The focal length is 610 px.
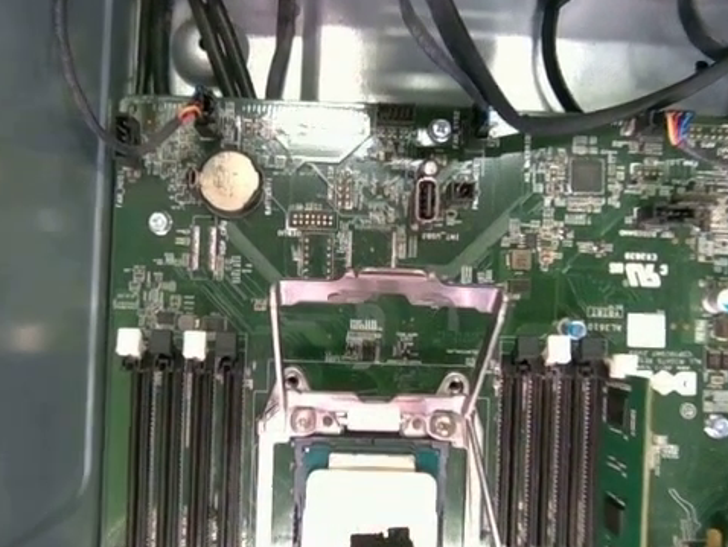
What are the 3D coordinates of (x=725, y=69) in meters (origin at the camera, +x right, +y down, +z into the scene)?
(0.118, -0.066, 0.202)

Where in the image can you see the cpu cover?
(390, 293)

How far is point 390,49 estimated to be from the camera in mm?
228

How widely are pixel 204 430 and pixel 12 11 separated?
5.11 inches

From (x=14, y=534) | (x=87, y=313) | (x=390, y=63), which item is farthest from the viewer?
(x=390, y=63)

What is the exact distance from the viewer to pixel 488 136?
203mm

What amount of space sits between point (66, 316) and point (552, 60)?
0.604ft

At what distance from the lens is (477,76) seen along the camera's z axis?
173 mm

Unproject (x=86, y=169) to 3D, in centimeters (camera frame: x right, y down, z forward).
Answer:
(-8.7, -3.2, 18.9)

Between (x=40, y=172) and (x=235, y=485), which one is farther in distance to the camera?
(x=235, y=485)

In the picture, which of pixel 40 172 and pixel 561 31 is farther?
pixel 561 31

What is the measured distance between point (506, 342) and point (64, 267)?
141 mm

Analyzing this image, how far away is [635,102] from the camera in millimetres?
208

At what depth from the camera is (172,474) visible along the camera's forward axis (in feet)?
0.64

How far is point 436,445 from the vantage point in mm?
199

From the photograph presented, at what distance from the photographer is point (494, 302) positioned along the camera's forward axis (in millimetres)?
206

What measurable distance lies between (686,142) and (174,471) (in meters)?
0.21

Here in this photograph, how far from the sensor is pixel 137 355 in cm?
18.6
